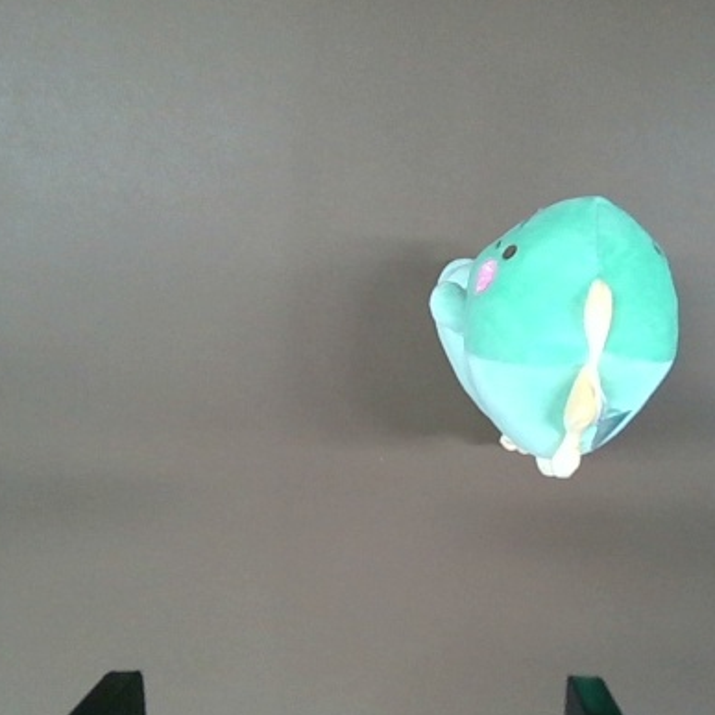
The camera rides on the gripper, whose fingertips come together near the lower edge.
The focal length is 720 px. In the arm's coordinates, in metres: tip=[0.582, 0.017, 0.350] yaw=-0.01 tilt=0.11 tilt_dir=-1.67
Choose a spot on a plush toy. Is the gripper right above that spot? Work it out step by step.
Plush toy: at (558, 324)
Spot straight below the gripper: (393, 405)
Gap right in the picture ≈ 0.078 m
Gap up in the picture ≈ 0.070 m
Picture right, in the arm's axes = (cos(yaw), sin(yaw)) = (cos(-0.01), sin(-0.01)) = (1.000, -0.010)
Picture up, in the arm's axes = (-sin(yaw), cos(yaw)) = (0.010, 1.000)
Move = gap right × picture right + gap up × picture up = 0.078 × (1.000, -0.010) + 0.070 × (0.010, 1.000) = (0.079, 0.069) m
Goal = tip + move = (0.582, 0.017) + (0.079, 0.069) = (0.661, 0.086) m
Length of the move = √(0.079² + 0.069²) = 0.105 m
Lined up (within 0.02 m)? 0.105 ≥ 0.02, so no
